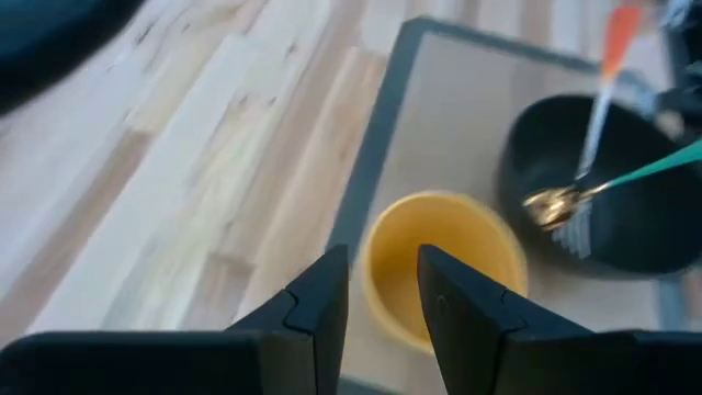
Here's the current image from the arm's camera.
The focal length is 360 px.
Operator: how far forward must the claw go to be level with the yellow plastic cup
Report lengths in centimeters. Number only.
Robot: 10.3
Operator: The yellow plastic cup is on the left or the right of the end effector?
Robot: right
